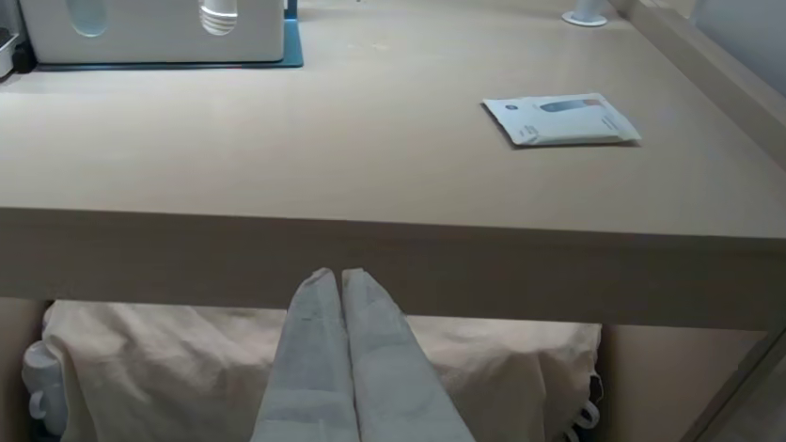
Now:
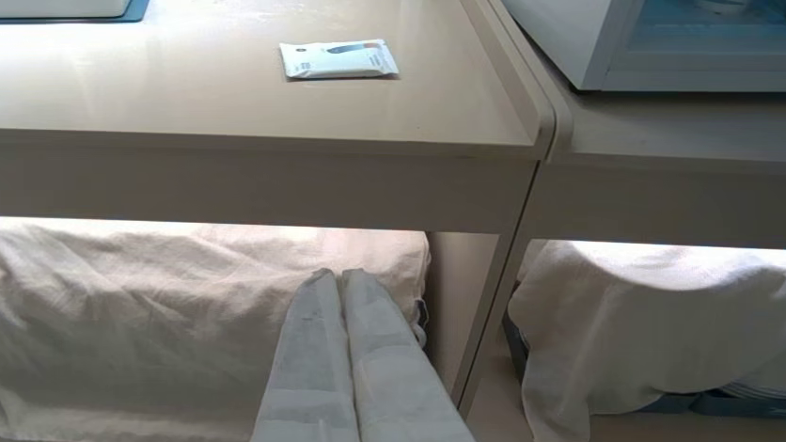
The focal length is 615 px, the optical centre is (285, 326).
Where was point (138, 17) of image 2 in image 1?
[298, 61]
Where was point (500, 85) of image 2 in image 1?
[763, 153]
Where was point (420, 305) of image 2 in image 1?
[594, 380]
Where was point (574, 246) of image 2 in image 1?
hidden
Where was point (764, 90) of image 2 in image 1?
out of view
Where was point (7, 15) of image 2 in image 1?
[151, 59]
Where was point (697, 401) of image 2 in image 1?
out of view
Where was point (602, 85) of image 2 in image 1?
out of view
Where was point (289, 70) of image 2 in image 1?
[512, 135]
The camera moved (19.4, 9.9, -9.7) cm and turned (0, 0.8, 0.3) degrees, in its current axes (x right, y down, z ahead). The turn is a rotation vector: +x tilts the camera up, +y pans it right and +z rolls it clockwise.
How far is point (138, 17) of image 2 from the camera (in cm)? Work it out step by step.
Match in image 1: (298, 61)
Lens distortion: small
Corrected for the turn = (298, 61) rotated by (0, -0.8, -0.3) degrees = (288, 61)
Disparity in x = 288 - 138 = 150 px
Pixels from centre = 288 - 285 = 3 px
Depth = (focal length * move right - pixels from centre * move ahead) / disparity = (615 * 19.4 - 3 * (-9.7)) / 150 = (11931 - (-29.1)) / 150 = 11960.1 / 150 = 79.7 cm
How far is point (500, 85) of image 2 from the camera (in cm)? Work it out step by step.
Match in image 1: (763, 153)
Lens distortion: too large to triangulate
Depth by eye ≈ 64.9 cm
